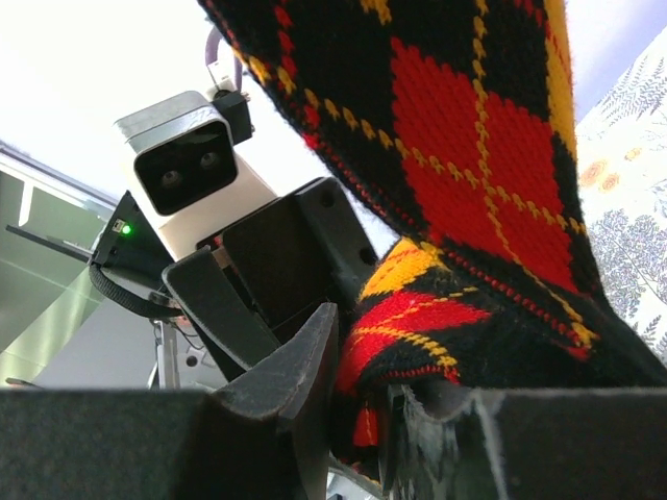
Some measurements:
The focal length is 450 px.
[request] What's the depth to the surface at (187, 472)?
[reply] 0.031 metres
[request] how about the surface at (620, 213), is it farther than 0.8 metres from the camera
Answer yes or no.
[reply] no
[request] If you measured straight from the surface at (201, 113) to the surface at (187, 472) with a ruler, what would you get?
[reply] 0.178 metres
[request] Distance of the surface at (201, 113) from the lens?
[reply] 0.188 metres
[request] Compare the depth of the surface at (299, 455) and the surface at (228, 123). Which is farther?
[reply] the surface at (228, 123)
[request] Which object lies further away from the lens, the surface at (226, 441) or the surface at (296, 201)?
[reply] the surface at (296, 201)
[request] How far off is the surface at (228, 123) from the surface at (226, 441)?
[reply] 0.178 metres
